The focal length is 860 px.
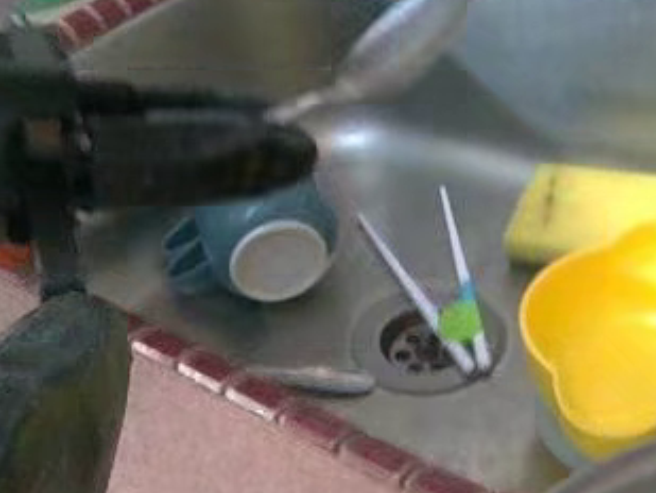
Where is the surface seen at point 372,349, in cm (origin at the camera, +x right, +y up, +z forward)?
(2.4, -5.5, 45.8)

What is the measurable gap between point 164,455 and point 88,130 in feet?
0.294

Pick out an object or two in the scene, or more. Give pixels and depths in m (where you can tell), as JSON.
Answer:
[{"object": "yellow bowl", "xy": [631, 321], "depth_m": 0.386}, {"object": "spoon", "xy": [383, 43]}, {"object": "teal mug", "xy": [257, 234], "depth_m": 0.450}]

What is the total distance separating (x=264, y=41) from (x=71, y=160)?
32.1cm

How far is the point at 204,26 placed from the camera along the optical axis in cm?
51.0

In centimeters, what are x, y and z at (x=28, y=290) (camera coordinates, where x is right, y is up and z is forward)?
(-9.8, -1.4, 28.1)

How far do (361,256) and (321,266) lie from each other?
0.156ft

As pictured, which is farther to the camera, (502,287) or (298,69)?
(298,69)

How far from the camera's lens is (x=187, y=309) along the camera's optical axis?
0.489 m

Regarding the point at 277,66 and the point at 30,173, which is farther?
the point at 277,66

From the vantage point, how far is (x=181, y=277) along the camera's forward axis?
0.491 m

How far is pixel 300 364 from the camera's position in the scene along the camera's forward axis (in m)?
0.457

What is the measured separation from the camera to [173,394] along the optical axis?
0.233 meters

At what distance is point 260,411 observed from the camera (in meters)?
0.224

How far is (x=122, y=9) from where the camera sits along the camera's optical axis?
47.2 cm

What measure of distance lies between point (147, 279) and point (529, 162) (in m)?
0.238

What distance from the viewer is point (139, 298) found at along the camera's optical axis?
0.497 meters

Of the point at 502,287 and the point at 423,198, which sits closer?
the point at 502,287
